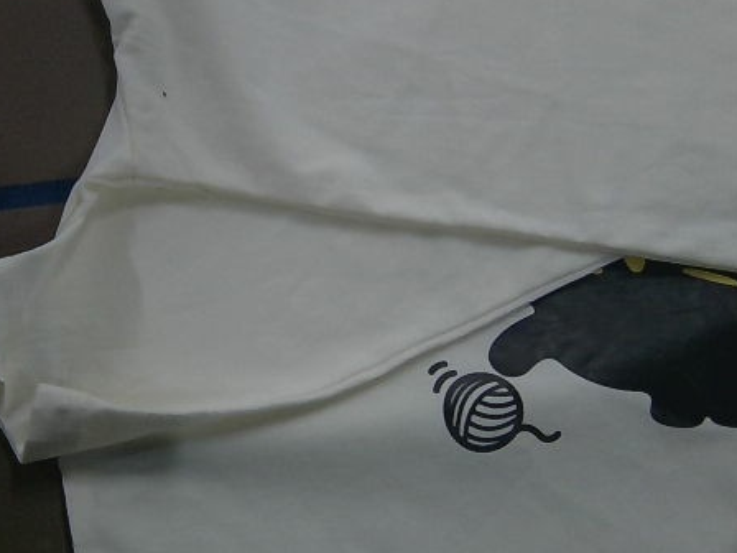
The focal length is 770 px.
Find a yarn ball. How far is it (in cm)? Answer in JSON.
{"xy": [484, 410], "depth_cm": 29.9}
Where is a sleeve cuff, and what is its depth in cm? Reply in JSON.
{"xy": [9, 394], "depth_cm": 28.9}
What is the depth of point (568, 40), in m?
0.34
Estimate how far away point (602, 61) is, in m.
0.34
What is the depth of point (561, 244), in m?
0.32
